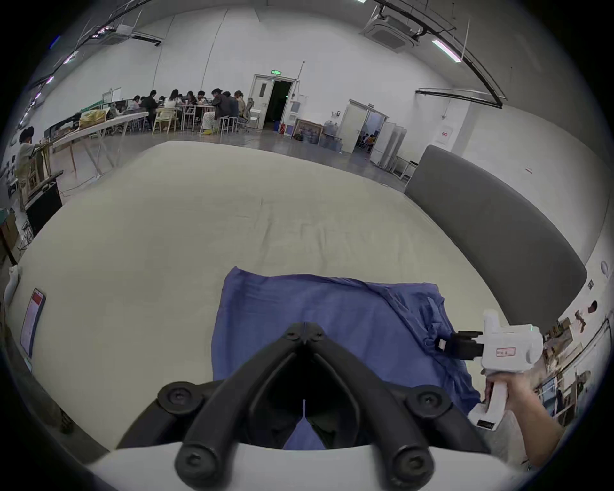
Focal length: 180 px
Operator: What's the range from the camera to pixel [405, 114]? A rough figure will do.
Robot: 555 centimeters.
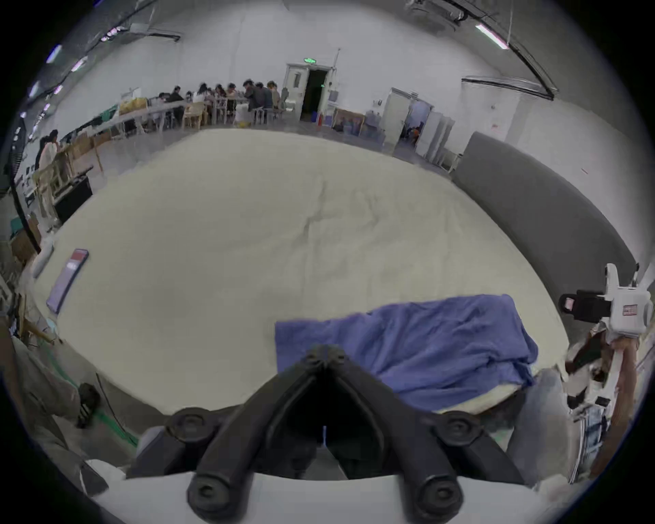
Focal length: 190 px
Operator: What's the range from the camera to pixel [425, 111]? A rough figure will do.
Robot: 531 centimeters.
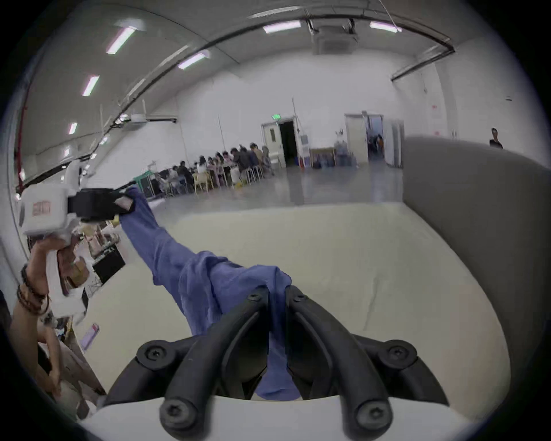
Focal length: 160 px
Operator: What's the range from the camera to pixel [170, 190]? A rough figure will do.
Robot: 610 centimeters.
